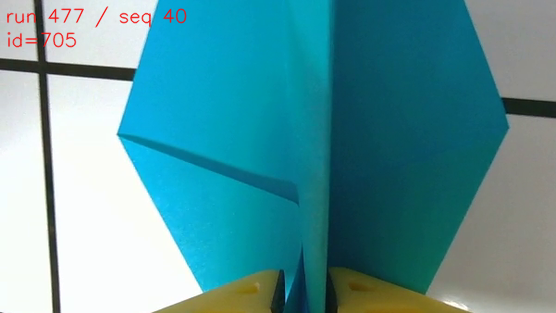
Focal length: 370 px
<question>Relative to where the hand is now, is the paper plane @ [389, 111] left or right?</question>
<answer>right</answer>
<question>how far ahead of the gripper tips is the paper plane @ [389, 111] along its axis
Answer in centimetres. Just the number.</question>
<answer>1.7</answer>
